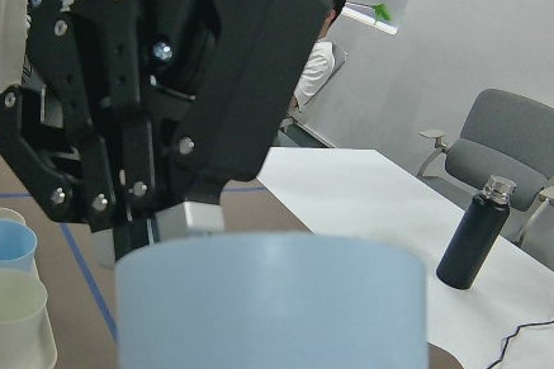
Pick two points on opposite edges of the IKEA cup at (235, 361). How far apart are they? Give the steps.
Real span ≈ 7.1 cm
Endpoints: (119, 361), (426, 361)
Span in pixels = 426 - 119 = 307 px
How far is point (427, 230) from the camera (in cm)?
133.7
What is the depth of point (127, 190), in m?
0.171
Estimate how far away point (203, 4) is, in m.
0.167
